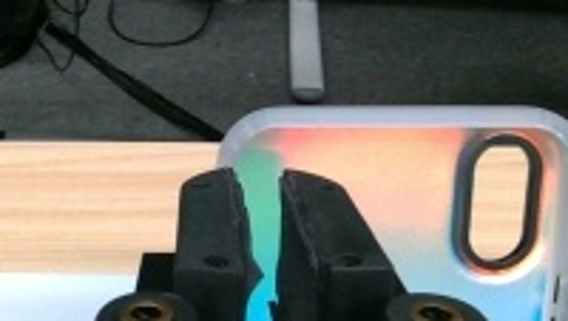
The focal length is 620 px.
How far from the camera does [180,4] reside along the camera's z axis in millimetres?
1560

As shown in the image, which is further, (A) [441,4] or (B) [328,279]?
(A) [441,4]

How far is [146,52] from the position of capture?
1406mm

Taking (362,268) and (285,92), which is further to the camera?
(285,92)

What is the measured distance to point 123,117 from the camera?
124.1 centimetres

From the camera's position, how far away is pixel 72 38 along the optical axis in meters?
1.377

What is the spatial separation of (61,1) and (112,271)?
4.687 feet

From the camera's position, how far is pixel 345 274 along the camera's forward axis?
3.14 inches

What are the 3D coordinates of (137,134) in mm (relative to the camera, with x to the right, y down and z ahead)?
(-291, -50, 1210)

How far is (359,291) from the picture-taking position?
8.0cm

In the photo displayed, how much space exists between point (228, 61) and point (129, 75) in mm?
225

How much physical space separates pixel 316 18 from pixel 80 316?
1.343 m

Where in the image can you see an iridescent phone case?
(413,188)

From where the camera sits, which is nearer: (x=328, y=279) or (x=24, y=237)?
(x=328, y=279)

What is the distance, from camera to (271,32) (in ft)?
4.925

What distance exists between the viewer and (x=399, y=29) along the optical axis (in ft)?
5.052

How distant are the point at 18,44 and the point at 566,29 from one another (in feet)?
4.212

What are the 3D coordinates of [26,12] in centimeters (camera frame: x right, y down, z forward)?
(-55.7, -32.0, 131.7)
